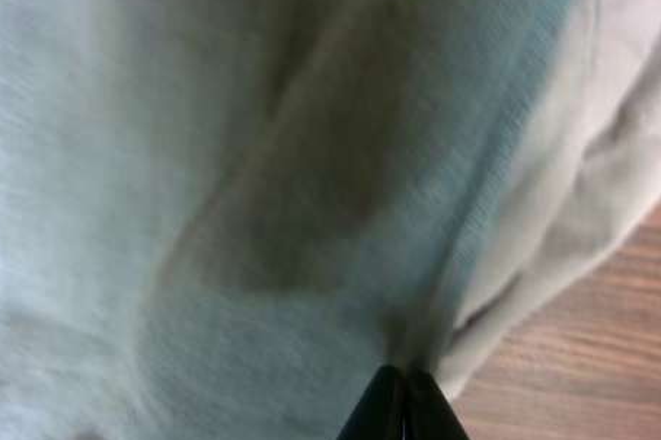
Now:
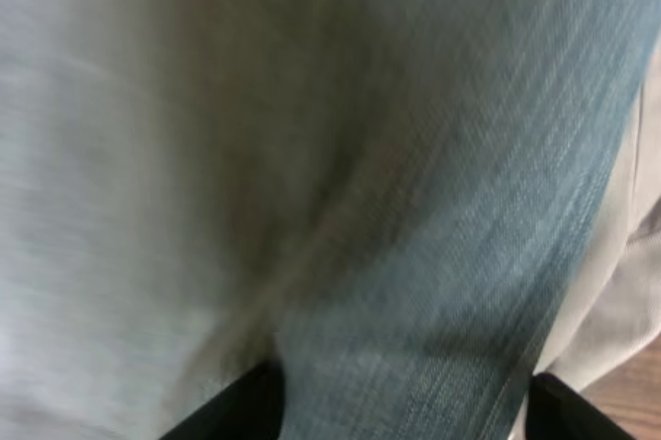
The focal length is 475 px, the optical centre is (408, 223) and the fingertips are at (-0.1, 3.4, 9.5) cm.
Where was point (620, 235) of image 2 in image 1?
[578, 140]
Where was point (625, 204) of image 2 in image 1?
[582, 109]
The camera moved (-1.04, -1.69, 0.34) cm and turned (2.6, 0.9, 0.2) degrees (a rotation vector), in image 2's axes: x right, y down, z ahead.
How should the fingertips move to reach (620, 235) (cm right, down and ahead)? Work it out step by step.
In image 1: (578, 140)
Lens distortion: small
Without the rotation = (578, 140) rotated by (-2.6, -0.9, -0.2) degrees = (568, 162)
Shift in y = 162 - 235 = -73 px
Pixels from centre = 162 - 223 = -61 px
Depth = (focal length * move down - pixels from centre * move ahead) / shift = (475 * (-1.69) - (-61) * 0.34) / (-73) = (-802.75 - (-20.74)) / (-73) = -782.01 / (-73) = 10.7 cm
Right of the camera = (x - centre x) * depth / focal length = (620 - 408) * 10.7 / 475 = 4.8 cm
Down from the camera = (y - centre y) * depth / focal length = (235 - 223) * 10.7 / 475 = 0.3 cm
From the fingertips = (right, down, depth) - fingertips = (4.8, 0.3, 10.7) - (-0.1, 3.4, 9.5) = (4.9, -3.1, 1.2) cm
Between the fingers? no
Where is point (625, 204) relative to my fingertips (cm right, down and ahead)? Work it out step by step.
In image 1: (582, 109)
Lens distortion: small
Without the rotation = (582, 109) rotated by (-2.6, -0.9, -0.2) degrees = (572, 132)
Shift in y = 132 - 204 = -72 px
Pixels from centre = 132 - 223 = -91 px
Depth = (focal length * move down - pixels from centre * move ahead) / shift = (475 * (-1.69) - (-91) * 0.34) / (-72) = (-802.75 - (-30.94)) / (-72) = -771.81 / (-72) = 10.7 cm
Right of the camera = (x - centre x) * depth / focal length = (625 - 408) * 10.7 / 475 = 4.9 cm
Down from the camera = (y - centre y) * depth / focal length = (204 - 223) * 10.7 / 475 = -0.4 cm
From the fingertips = (right, down, depth) - fingertips = (4.9, -0.4, 10.7) - (-0.1, 3.4, 9.5) = (5.0, -3.8, 1.2) cm
Between the fingers? no
